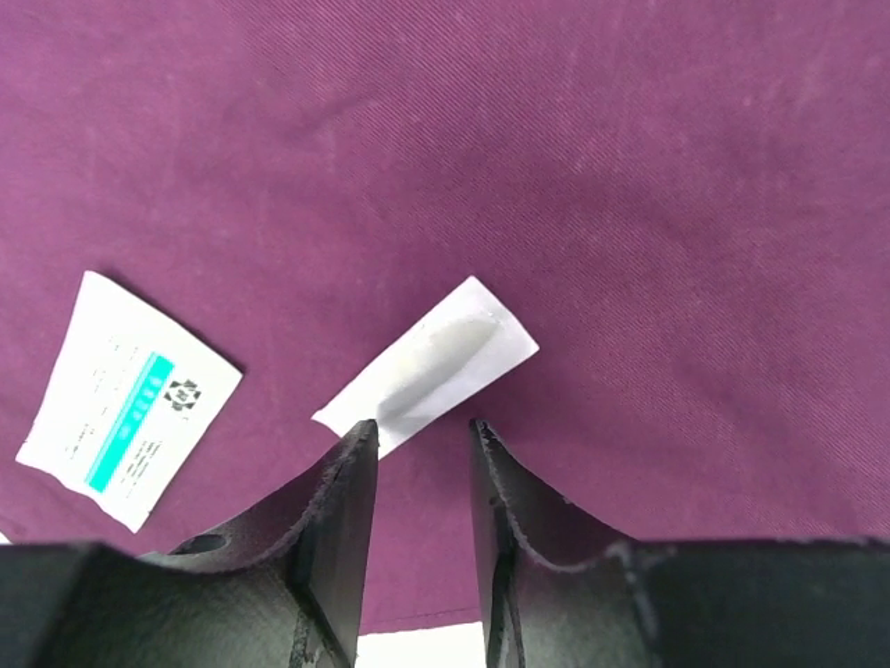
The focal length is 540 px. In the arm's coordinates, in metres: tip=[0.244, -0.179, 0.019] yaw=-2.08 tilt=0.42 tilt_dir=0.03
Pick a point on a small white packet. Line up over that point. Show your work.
Small white packet: pixel (467, 341)
Where the gripper would land: (427, 420)
Offset right in the picture ~ 0.011 m
Offset up in the picture ~ 0.027 m
Picture right, in the arm's axes = (cos(yaw), sin(yaw)) = (cos(-2.08), sin(-2.08)) = (-0.487, -0.873)
Picture up, in the arm's axes = (-sin(yaw), cos(yaw)) = (0.873, -0.487)
Move = offset right * picture right + offset up * picture up = 0.011 * (-0.487, -0.873) + 0.027 * (0.873, -0.487) = (0.018, -0.023) m
Goal = tip + move = (0.244, -0.179) + (0.018, -0.023) = (0.262, -0.202) m
Distance to move = sqrt(0.018**2 + (-0.023)**2) = 0.029 m
Lined up already (within 0.02 m)? 0.029 >= 0.02, so no
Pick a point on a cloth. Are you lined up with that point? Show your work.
Cloth: pixel (659, 174)
Where the gripper would land: (427, 420)
Offset right in the picture ~ 0.049 m
Offset up in the picture ~ 0.070 m
Picture right, in the arm's axes = (cos(yaw), sin(yaw)) = (cos(-2.08), sin(-2.08)) = (-0.487, -0.873)
Picture up, in the arm's axes = (-sin(yaw), cos(yaw)) = (0.873, -0.487)
Move = offset right * picture right + offset up * picture up = 0.049 * (-0.487, -0.873) + 0.070 * (0.873, -0.487) = (0.037, -0.077) m
Goal = tip + move = (0.244, -0.179) + (0.037, -0.077) = (0.281, -0.256) m
Distance to move = sqrt(0.037**2 + (-0.077)**2) = 0.085 m
Lined up (within 0.02 m)? 0.085 >= 0.02, so no
